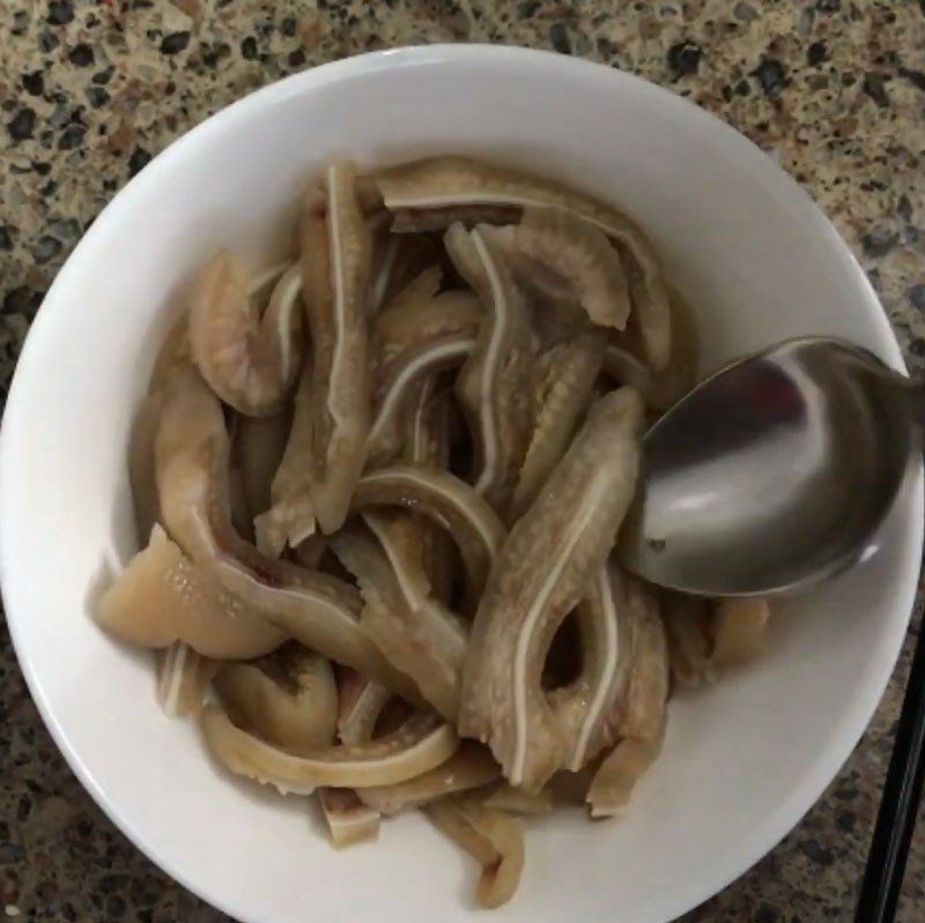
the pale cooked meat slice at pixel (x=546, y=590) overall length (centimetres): 6.8
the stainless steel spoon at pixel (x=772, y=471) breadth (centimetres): 4.1
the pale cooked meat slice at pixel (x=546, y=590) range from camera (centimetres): 37.6
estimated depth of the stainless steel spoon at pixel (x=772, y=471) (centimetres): 38.3
